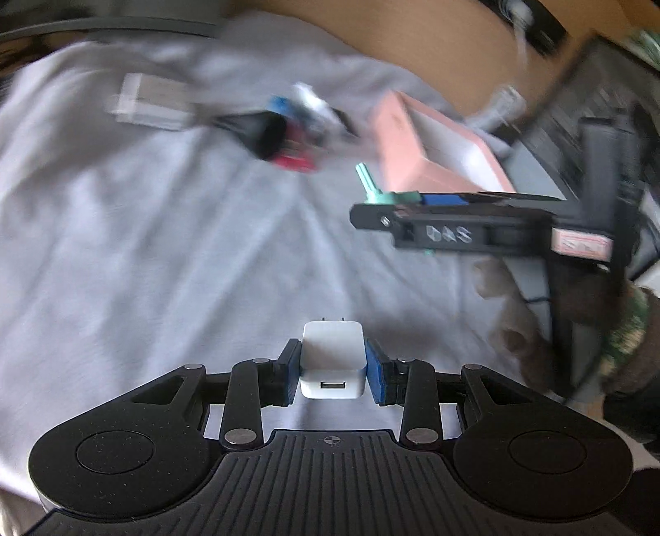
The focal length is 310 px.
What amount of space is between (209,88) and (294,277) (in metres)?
0.30

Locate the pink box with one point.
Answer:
(437,157)

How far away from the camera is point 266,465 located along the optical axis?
51mm

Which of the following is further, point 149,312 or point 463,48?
point 463,48

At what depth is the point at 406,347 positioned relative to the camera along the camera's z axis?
222 mm

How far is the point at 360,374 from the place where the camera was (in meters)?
0.12

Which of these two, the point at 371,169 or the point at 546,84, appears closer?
the point at 371,169

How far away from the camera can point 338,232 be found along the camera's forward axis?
26.4 cm

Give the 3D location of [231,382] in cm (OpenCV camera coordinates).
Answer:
(-3.0, 3.2, 8.2)

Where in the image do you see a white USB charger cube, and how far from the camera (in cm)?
(332, 359), 12.5 cm

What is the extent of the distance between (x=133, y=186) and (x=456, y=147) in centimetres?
48.6

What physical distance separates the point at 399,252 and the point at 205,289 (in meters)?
0.18

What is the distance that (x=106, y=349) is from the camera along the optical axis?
132 millimetres

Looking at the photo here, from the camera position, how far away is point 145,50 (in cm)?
26.8

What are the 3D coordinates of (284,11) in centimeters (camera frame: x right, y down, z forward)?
(-7.5, -40.7, 34.3)

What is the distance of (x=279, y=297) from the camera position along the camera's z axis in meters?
0.20

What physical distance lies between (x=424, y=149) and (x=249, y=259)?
38.7cm

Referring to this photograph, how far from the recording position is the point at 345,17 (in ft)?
1.18

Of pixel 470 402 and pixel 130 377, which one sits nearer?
pixel 470 402
